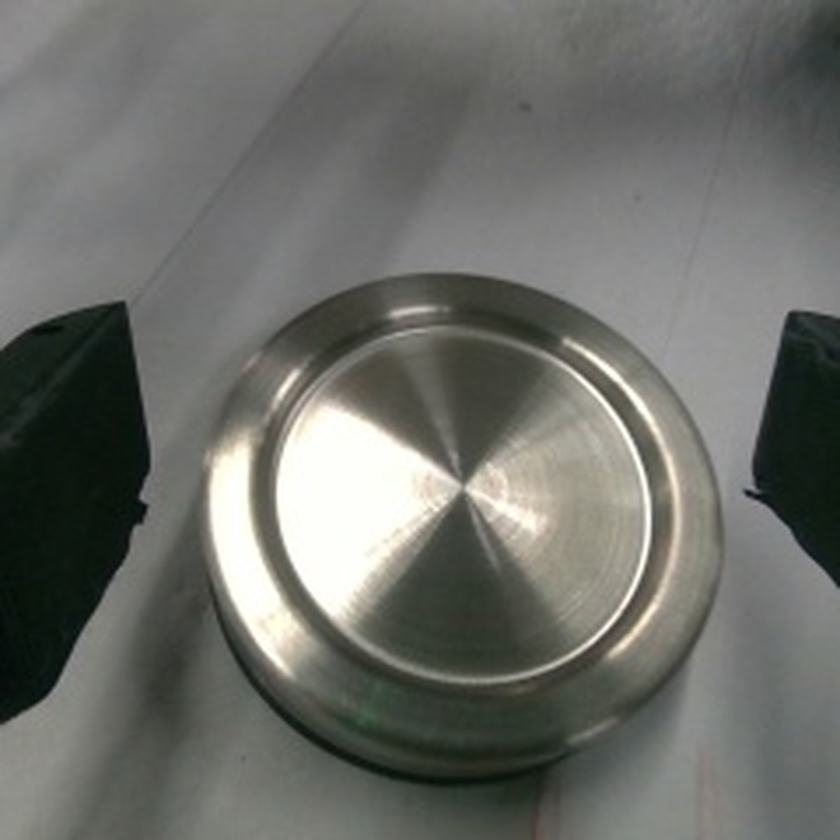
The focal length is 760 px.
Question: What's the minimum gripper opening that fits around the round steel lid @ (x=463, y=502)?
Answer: About 7.0 centimeters

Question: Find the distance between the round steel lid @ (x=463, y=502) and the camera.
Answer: About 10.4 centimeters

